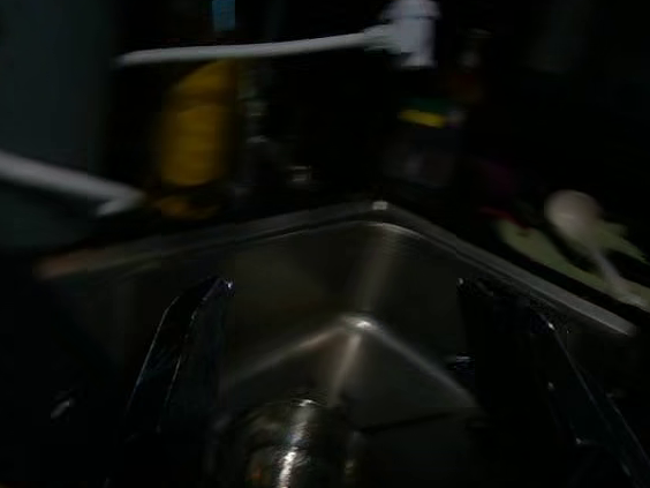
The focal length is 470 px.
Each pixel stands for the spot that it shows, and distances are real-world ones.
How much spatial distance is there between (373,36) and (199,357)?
13.94 inches

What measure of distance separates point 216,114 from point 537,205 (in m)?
0.57

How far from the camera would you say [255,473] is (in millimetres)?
480

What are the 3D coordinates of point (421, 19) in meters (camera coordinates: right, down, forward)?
(0.079, -0.185, 0.384)

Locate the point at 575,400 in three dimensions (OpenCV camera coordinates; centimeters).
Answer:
(3.7, 2.3, 6.9)

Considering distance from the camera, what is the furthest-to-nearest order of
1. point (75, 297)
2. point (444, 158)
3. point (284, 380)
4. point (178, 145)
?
point (444, 158), point (284, 380), point (178, 145), point (75, 297)

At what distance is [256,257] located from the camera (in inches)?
20.71

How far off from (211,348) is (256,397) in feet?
1.64

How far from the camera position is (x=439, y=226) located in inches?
27.43

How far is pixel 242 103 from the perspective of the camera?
49.5 centimetres

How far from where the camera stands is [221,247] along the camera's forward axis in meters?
0.48

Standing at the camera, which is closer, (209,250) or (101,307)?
(101,307)

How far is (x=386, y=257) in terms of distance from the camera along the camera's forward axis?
689 millimetres

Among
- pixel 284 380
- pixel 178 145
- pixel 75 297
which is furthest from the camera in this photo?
pixel 284 380

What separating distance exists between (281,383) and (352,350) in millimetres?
140

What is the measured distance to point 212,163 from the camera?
469 millimetres

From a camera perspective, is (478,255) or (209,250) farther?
(478,255)

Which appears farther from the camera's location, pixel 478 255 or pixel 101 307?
pixel 478 255

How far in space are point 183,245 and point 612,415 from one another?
1.394ft

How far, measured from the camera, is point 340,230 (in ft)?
2.07

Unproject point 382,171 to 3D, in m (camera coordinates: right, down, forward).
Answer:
(0.096, -0.125, 0.803)

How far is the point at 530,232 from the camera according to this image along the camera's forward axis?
0.71m

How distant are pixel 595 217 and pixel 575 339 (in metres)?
0.25
